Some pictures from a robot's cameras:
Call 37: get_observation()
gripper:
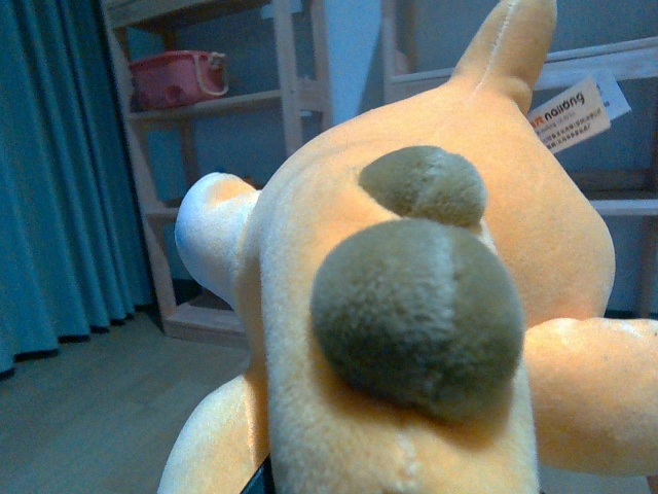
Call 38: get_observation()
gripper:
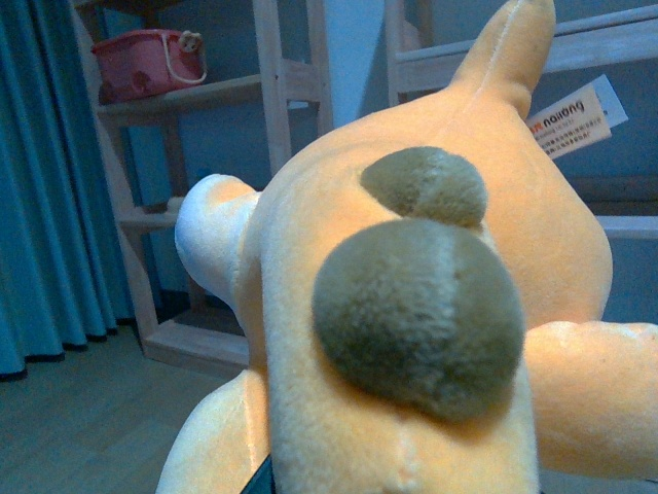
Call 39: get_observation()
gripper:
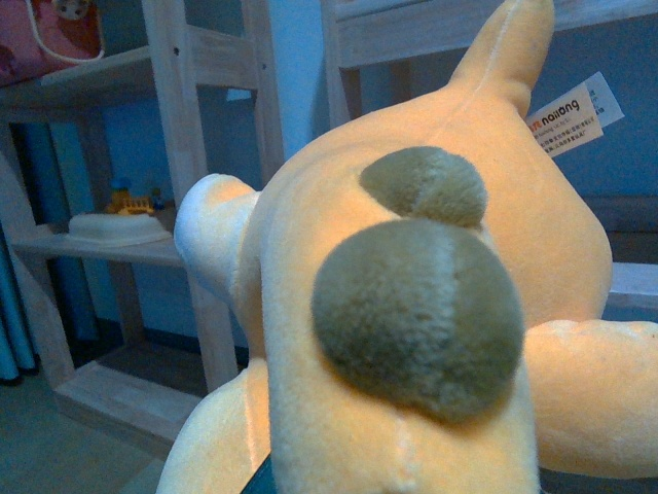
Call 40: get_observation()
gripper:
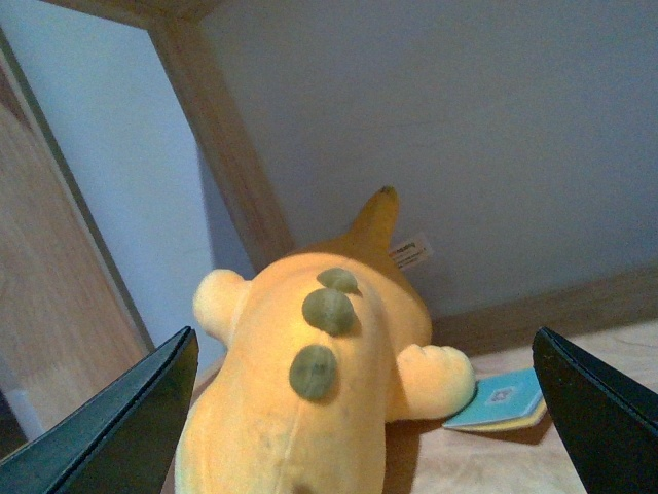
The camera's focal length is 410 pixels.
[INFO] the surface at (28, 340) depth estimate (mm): 207
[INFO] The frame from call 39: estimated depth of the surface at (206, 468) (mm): 110
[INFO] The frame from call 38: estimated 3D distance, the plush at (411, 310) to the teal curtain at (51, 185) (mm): 1528
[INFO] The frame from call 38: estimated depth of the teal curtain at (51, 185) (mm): 1281
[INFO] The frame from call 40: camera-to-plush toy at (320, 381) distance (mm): 163
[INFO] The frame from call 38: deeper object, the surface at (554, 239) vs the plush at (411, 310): surface at (554, 239)
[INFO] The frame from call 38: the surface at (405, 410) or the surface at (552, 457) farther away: surface at (552, 457)
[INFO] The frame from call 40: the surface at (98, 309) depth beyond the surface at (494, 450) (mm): 31
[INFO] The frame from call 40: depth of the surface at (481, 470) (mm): 194
